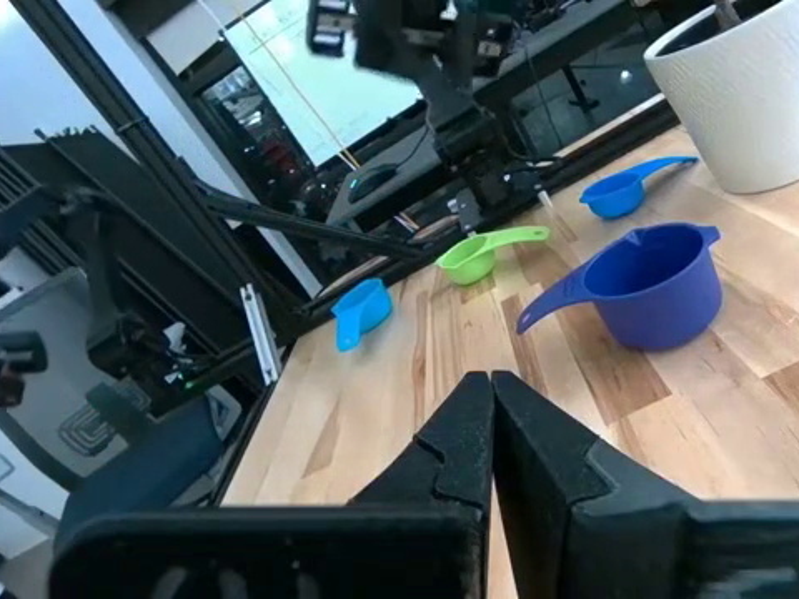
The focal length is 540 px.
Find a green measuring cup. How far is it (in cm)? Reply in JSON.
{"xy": [468, 260], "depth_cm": 60.6}
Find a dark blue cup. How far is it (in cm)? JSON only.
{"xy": [660, 290], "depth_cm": 32.8}
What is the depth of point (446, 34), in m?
0.475
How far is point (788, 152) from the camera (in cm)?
42.6
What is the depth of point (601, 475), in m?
0.064
